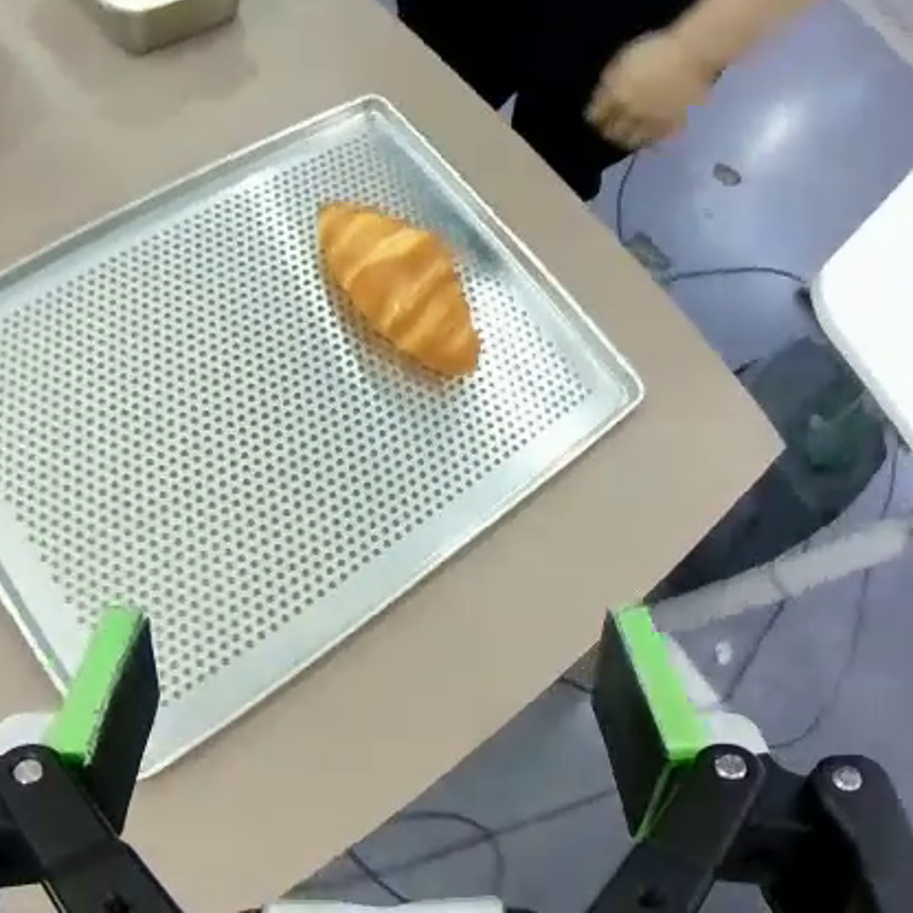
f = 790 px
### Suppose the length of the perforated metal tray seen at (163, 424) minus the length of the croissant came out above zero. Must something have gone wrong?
no

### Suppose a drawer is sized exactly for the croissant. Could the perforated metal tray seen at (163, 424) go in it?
no

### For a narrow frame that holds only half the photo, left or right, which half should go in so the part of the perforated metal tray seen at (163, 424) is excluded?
right

